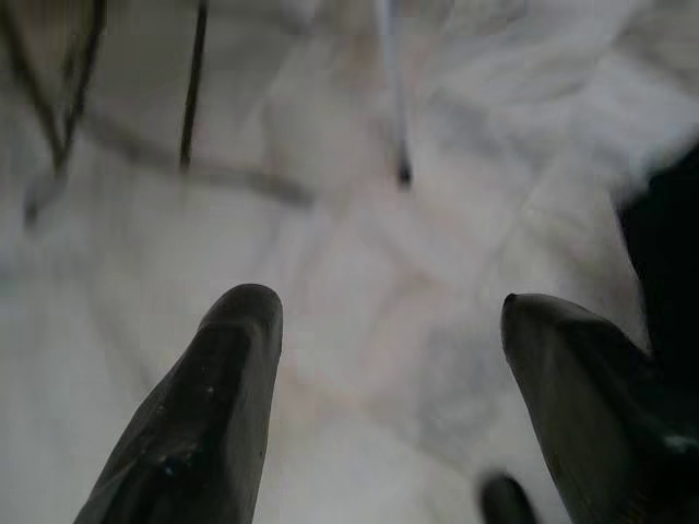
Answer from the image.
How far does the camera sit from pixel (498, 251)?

About 0.79 metres.

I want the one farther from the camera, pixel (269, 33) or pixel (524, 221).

Pixel (269, 33).

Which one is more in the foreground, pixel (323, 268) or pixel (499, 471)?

Pixel (499, 471).

